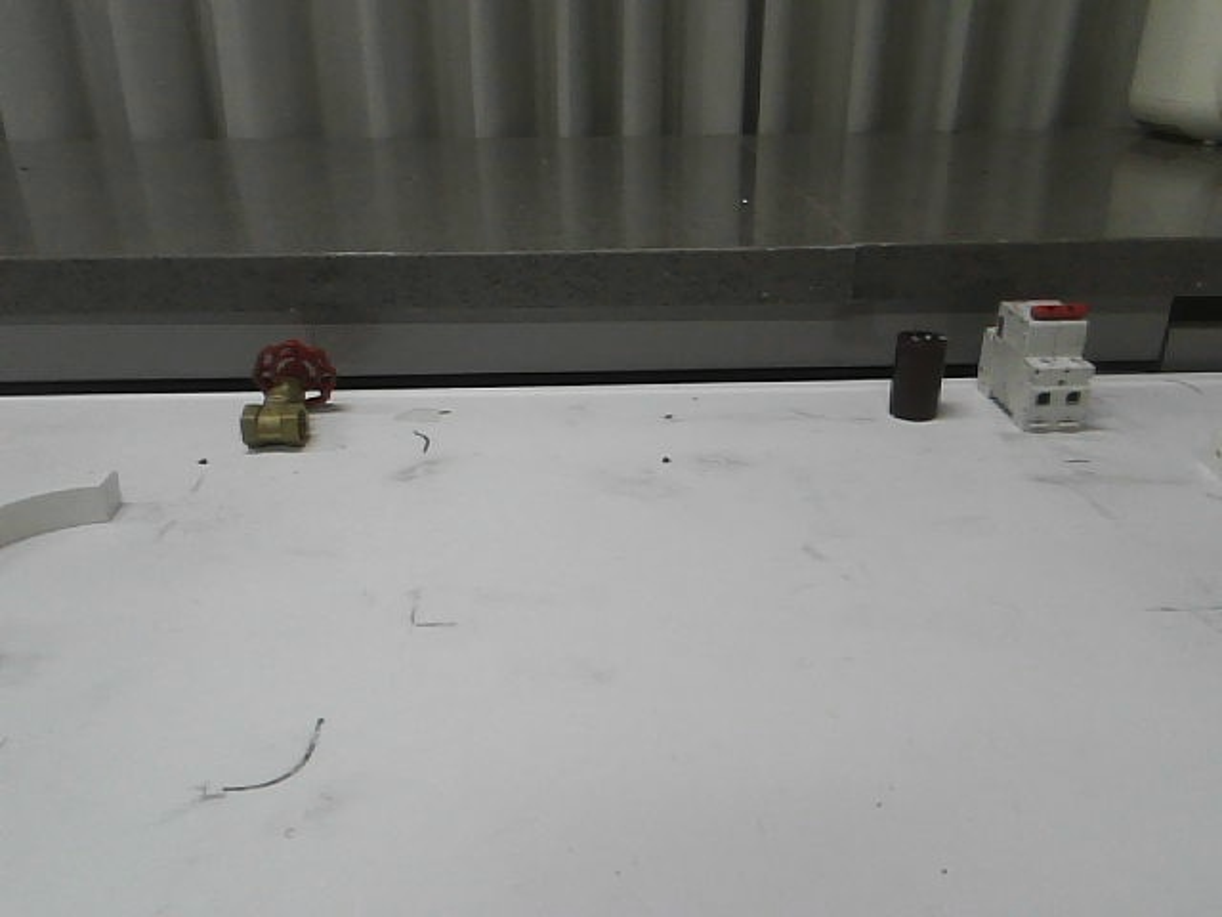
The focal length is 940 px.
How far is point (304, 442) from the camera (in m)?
0.568
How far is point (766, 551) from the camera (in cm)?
45.6
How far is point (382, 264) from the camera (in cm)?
62.0
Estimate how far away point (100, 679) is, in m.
0.374
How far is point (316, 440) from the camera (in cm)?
57.7
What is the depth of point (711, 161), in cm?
122.3
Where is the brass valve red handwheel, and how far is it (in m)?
(296, 379), 0.602 m
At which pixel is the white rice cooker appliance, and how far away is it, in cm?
(1177, 81), 101.3 cm
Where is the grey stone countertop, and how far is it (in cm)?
(94, 228), 128.2 cm
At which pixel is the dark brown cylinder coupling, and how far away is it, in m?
(917, 379), 0.578 m
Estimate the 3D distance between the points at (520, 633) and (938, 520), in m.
0.227
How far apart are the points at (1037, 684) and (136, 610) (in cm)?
37.9
